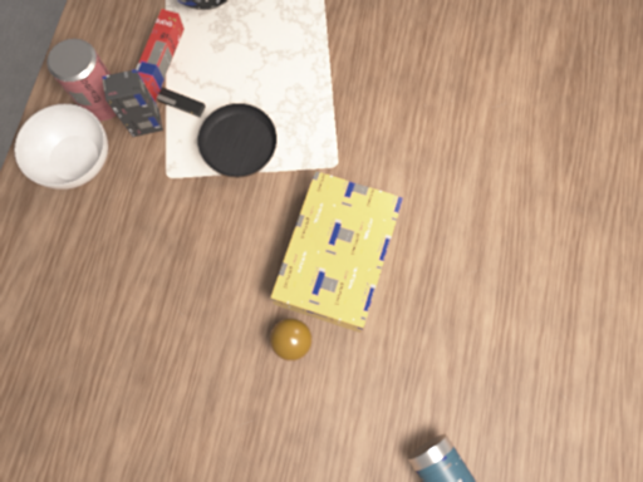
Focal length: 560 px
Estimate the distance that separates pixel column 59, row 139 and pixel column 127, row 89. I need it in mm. 176mm
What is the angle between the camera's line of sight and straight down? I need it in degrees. 15 degrees
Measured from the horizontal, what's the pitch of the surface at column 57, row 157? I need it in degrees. 1 degree
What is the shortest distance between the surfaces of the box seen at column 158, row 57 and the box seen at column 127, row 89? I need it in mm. 12mm
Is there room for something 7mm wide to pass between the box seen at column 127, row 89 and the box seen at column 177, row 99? yes
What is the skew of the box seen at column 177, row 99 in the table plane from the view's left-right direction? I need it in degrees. 23 degrees
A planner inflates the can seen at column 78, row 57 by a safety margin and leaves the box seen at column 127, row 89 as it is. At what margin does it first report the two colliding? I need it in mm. 14mm
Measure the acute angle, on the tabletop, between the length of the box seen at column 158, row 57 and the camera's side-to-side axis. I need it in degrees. 74 degrees
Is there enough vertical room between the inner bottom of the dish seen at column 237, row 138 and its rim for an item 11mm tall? yes
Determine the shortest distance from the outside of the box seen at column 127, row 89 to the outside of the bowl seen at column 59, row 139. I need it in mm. 29mm
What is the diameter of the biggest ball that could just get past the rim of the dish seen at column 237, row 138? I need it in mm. 117mm
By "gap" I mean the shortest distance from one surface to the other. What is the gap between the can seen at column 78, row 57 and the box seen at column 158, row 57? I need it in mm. 19mm
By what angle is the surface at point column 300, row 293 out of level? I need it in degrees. 0 degrees
